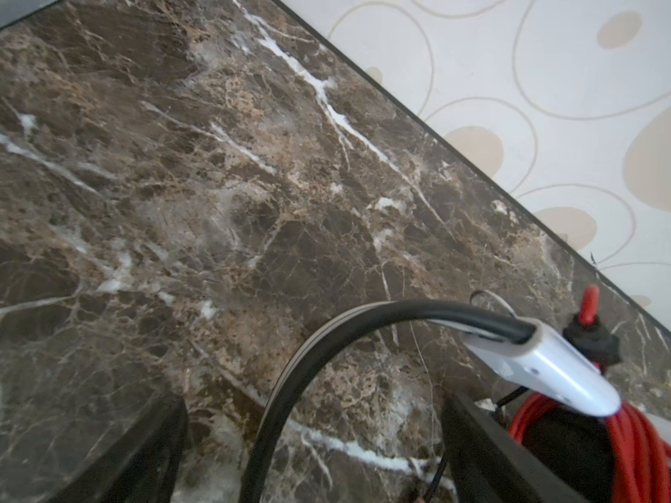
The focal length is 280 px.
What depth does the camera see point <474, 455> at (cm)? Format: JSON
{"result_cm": 7.9}
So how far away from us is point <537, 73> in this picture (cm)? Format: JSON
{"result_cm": 21.3}
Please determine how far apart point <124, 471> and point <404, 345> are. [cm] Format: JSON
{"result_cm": 14.2}
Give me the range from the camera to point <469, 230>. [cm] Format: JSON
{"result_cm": 22.1}
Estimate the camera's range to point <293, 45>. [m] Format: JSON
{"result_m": 0.210}
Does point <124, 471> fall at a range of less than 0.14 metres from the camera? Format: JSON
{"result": true}
